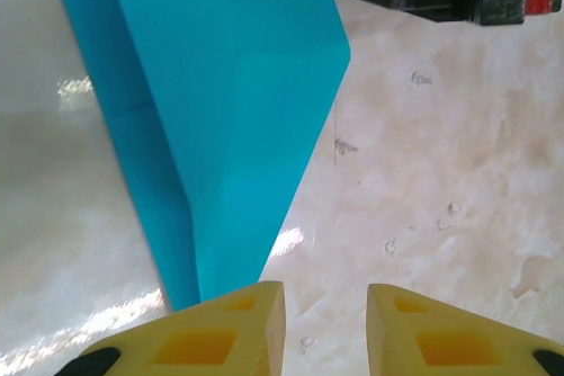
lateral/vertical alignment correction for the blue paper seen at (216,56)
left: 3.7 centimetres, up: 3.3 centimetres
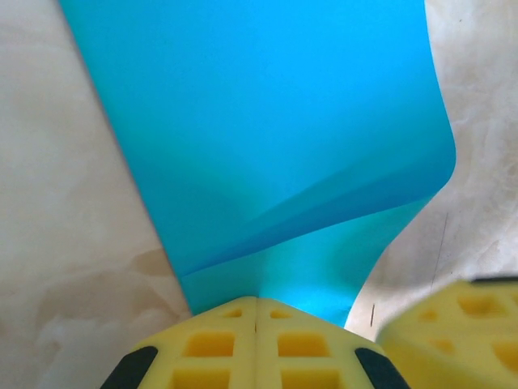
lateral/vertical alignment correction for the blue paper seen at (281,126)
right: 0.6 centimetres, up: 5.2 centimetres
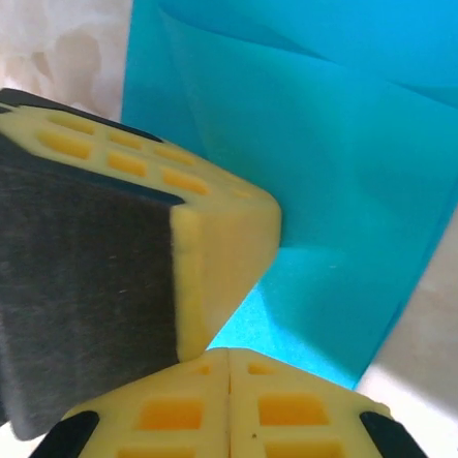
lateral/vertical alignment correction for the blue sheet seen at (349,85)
right: 2.5 centimetres, up: 6.0 centimetres
